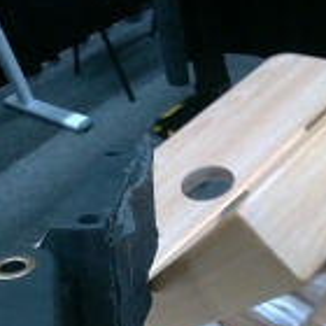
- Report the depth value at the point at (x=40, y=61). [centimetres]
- 240.6 cm
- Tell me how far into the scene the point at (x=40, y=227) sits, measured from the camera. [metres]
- 1.539 m
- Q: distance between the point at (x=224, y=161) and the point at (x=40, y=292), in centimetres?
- 42.7 cm
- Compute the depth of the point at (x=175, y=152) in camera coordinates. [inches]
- 20.5 in
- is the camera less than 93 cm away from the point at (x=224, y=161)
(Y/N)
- Y
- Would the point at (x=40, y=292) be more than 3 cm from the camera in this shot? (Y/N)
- Y
